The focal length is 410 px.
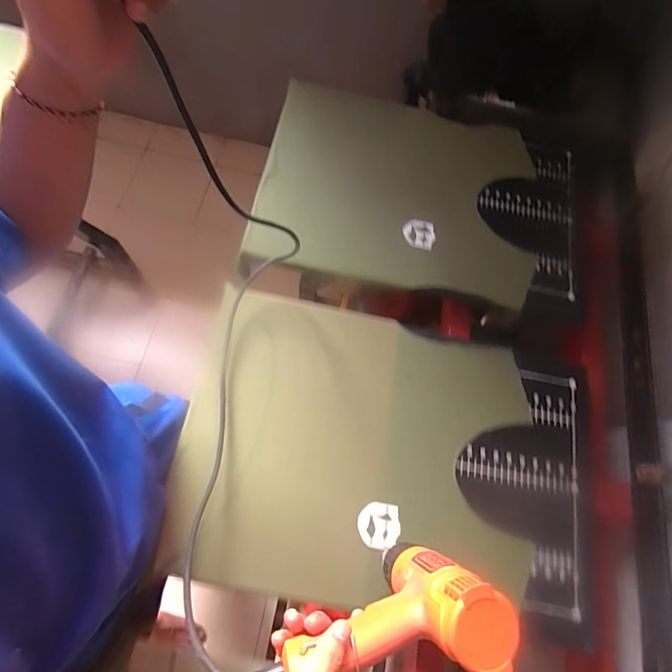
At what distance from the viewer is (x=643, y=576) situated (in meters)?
0.582

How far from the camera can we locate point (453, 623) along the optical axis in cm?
32.2

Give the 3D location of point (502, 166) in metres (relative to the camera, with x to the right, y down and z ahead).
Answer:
(0.311, -0.315, 0.760)

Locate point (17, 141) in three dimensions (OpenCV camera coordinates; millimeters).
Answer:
(-259, -158, 331)

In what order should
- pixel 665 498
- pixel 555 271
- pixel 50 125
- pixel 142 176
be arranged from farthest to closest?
pixel 142 176 → pixel 555 271 → pixel 665 498 → pixel 50 125

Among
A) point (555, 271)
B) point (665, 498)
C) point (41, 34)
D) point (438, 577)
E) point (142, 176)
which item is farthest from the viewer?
point (142, 176)

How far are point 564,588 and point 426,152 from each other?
2.388 feet

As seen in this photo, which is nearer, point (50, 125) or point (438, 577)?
point (50, 125)

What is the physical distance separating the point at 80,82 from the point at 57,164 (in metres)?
0.098

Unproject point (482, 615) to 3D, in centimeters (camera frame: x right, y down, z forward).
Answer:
(11.6, 22.1, 32.2)

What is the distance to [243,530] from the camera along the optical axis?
544 millimetres

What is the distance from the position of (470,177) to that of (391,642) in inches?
28.17

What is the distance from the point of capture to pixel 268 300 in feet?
2.125

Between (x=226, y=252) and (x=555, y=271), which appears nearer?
(x=555, y=271)

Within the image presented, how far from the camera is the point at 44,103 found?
29.4 cm

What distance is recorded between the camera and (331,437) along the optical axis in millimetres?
618

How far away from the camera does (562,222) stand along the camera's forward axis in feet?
2.469

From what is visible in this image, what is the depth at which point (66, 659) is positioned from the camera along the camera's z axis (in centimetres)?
35.4

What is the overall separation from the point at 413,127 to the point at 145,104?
1253 mm

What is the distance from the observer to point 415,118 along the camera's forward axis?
2.559 ft

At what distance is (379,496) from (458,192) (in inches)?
21.51

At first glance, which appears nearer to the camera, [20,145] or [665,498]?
[20,145]

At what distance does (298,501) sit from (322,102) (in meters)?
0.698
